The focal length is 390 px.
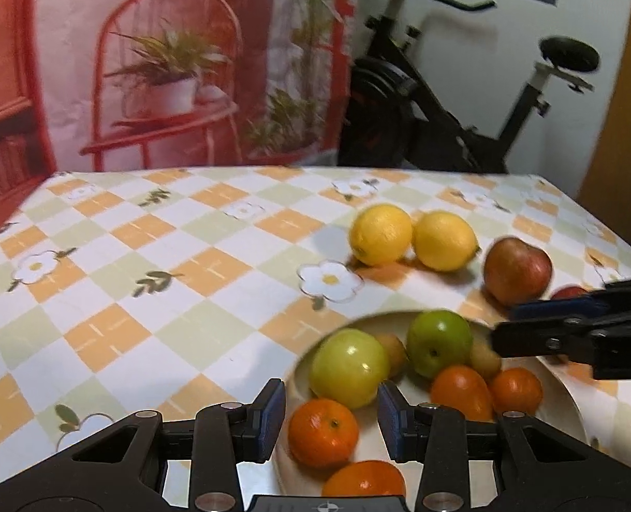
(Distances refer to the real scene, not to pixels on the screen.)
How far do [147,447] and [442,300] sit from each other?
0.295m

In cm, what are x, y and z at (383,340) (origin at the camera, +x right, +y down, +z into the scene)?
(4.4, 5.4, 24.5)

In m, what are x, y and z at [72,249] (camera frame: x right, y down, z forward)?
(-0.257, -0.014, 0.353)

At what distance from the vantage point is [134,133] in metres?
0.809

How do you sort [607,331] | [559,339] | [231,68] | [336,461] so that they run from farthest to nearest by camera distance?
[231,68], [336,461], [559,339], [607,331]

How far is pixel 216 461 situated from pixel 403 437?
5.4 centimetres

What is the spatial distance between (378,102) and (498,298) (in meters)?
1.220

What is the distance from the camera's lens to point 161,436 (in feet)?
0.284

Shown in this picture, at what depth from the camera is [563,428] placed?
19.7cm

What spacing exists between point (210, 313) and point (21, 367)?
0.164 meters

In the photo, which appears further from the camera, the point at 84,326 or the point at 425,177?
the point at 425,177

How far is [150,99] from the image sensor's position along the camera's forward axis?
2.624ft

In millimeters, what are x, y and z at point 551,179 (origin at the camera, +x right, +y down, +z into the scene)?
(938, -333, 1329)

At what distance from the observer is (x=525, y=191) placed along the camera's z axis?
1.917 feet

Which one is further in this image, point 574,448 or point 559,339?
point 559,339

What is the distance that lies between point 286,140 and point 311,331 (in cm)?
105.6

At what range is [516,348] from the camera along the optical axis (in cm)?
17.0

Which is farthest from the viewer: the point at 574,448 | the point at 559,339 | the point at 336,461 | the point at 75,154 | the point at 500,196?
the point at 75,154

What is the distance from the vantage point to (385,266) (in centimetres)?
36.4

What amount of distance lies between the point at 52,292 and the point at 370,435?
30.0 cm

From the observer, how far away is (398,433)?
0.328 ft

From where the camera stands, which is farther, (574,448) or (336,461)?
(336,461)

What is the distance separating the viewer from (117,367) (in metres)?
0.240
